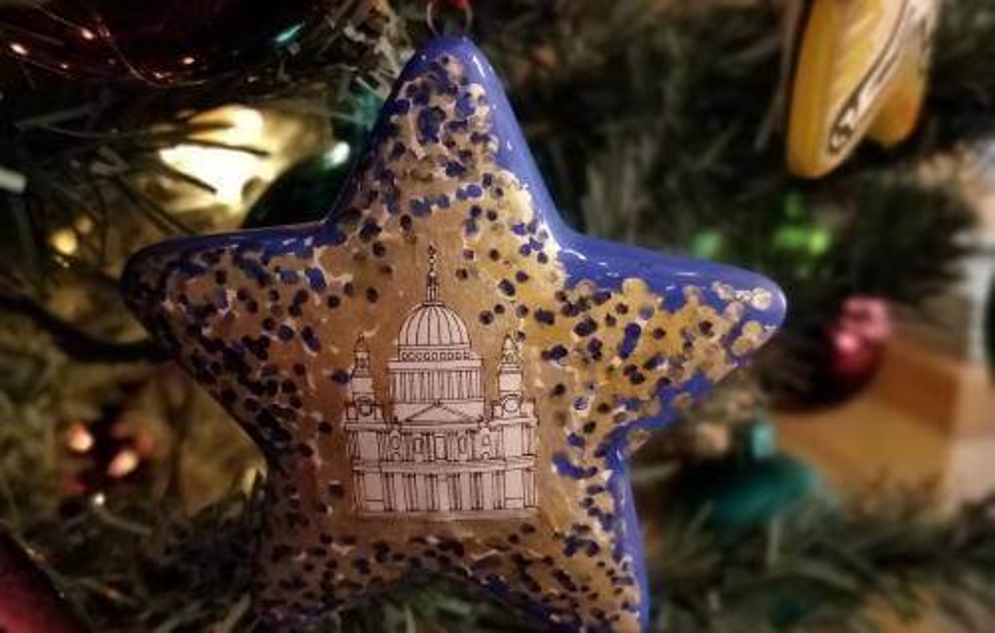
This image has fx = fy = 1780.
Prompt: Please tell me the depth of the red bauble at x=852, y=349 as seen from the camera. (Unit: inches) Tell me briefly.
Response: Around 33.3 inches.

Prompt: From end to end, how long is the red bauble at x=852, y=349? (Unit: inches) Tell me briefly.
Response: It comes to about 2.2 inches.

